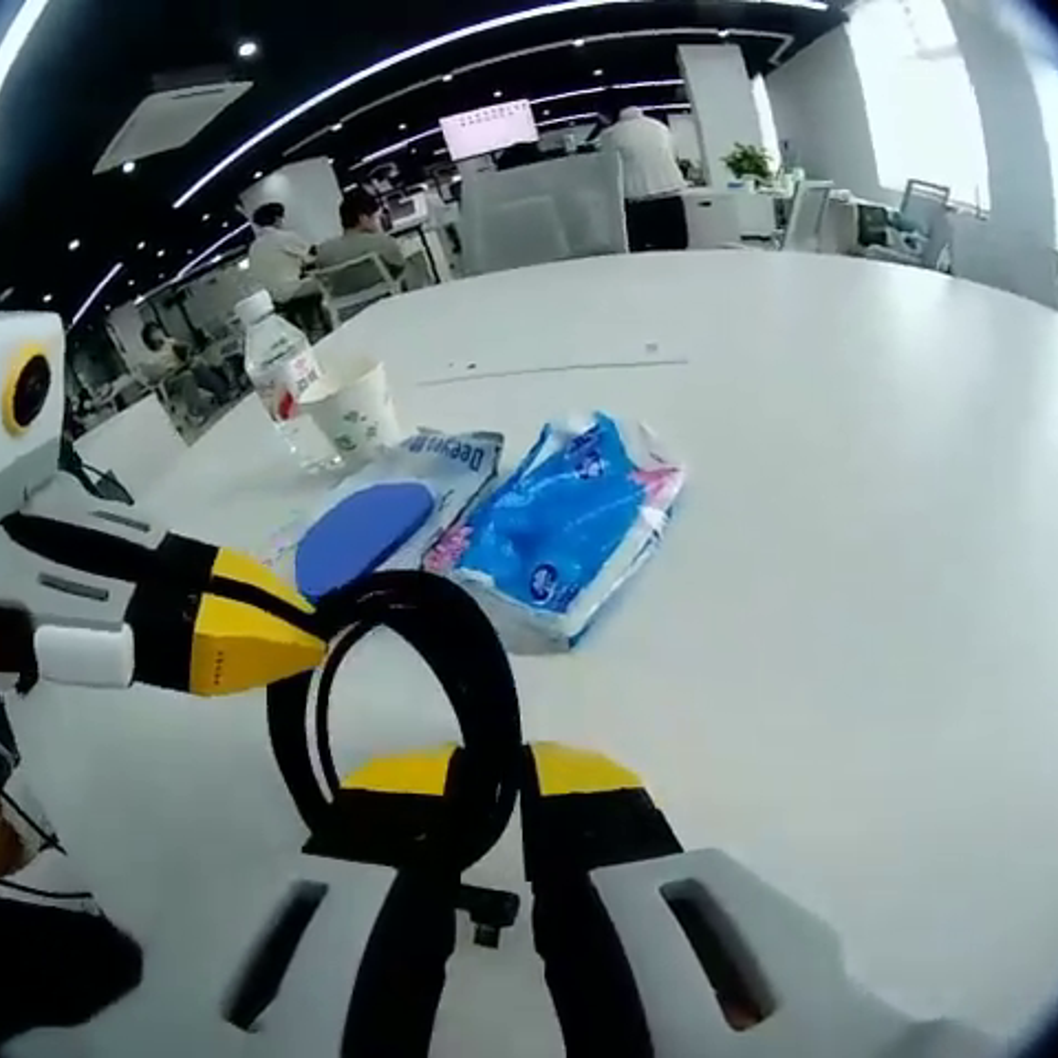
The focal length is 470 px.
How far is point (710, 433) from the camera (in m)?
0.311
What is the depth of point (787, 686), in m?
0.169
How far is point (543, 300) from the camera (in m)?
0.665
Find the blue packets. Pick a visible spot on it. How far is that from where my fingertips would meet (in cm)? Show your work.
Where the fingertips would meet: at (521, 729), depth ≈ 12.8 cm
Blue packets: at (567, 527), depth ≈ 24.6 cm
Ahead = object depth - fingertip depth = 24.6 - 12.8 = 11.8 cm
Right of the fingertips ≈ 3.4 cm
Down from the fingertips ≈ -6.1 cm
Straight-line distance = √(ahead² + right² + down²) = √(11.8² + 3.4² + (-6.1)²) = 13.7 cm
